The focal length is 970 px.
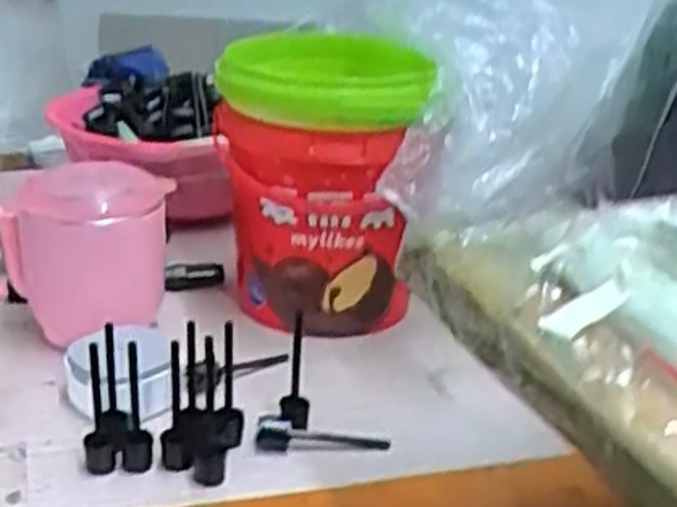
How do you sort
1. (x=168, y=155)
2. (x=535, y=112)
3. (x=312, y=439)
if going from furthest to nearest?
(x=168, y=155), (x=535, y=112), (x=312, y=439)

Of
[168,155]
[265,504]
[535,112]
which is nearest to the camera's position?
[265,504]

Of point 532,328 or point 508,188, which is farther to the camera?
point 508,188

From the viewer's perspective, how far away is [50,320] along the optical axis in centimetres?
57.6

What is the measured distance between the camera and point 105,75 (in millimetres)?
831

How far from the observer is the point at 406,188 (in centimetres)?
48.9

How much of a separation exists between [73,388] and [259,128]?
168 mm

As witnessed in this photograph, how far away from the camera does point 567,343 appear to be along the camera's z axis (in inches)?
10.80

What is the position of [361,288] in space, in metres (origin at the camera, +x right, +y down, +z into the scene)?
(0.013, 0.020, 0.546)

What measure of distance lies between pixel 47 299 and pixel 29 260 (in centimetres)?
3.9

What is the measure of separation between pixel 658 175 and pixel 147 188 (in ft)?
0.843

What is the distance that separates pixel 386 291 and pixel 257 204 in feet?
0.289

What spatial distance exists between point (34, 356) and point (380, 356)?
0.193m

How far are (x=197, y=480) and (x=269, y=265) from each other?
154mm

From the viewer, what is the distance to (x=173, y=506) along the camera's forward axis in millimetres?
418

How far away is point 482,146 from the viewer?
0.491 meters

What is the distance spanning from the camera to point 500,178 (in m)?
0.517

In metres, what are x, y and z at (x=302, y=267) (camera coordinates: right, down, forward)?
(-0.020, 0.008, 0.534)

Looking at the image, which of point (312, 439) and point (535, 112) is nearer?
point (312, 439)

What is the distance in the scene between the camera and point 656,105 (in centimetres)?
45.7

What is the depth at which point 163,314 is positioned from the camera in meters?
0.610

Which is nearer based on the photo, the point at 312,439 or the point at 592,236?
the point at 592,236

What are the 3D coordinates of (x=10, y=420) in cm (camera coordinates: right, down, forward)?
(-15.7, 8.0, 45.7)
